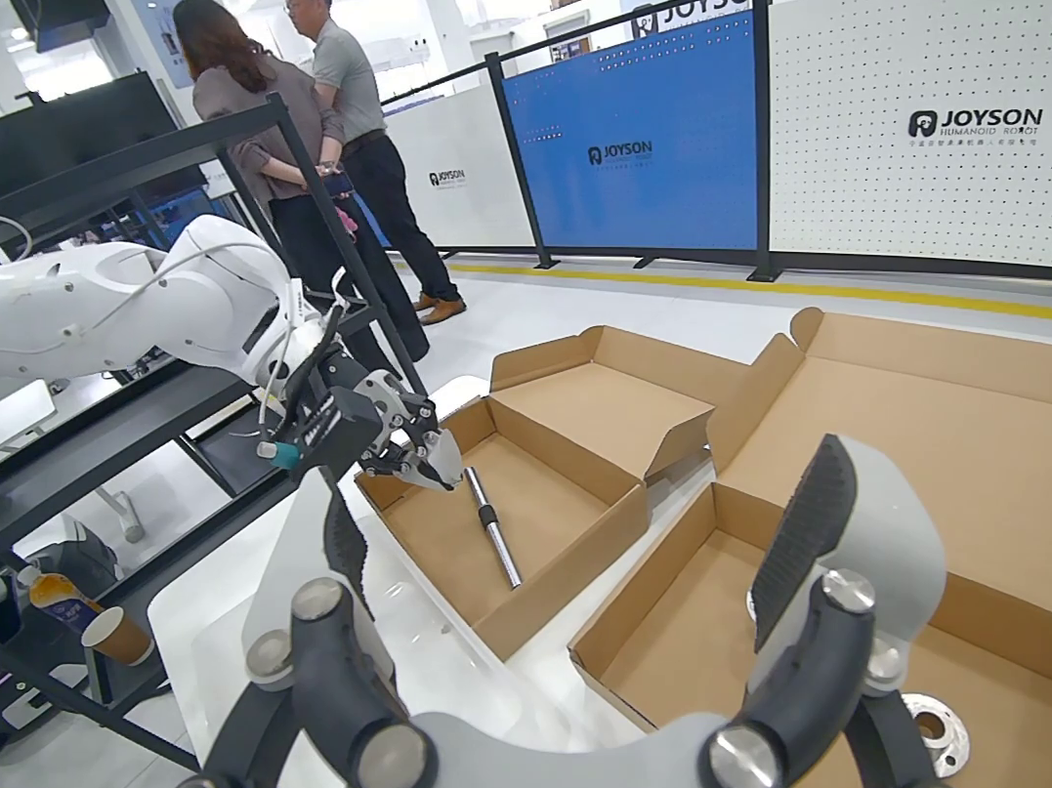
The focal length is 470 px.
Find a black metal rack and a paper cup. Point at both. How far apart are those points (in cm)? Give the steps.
Black metal rack: pixel (158, 407), depth ~ 69.3 cm
Paper cup: pixel (115, 636), depth ~ 66.1 cm
Difference across the image ~ 33.9 cm
Depth difference = 69.3 - 66.1 = 3.2 cm
Distance = sqrt(difference across the image**2 + depth difference**2) = sqrt(33.9**2 + 3.2**2) = 34.1 cm
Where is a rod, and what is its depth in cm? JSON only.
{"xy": [488, 518], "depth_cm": 54.4}
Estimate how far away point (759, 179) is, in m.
1.903
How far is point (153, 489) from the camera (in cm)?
139.2
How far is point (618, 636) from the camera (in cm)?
39.2
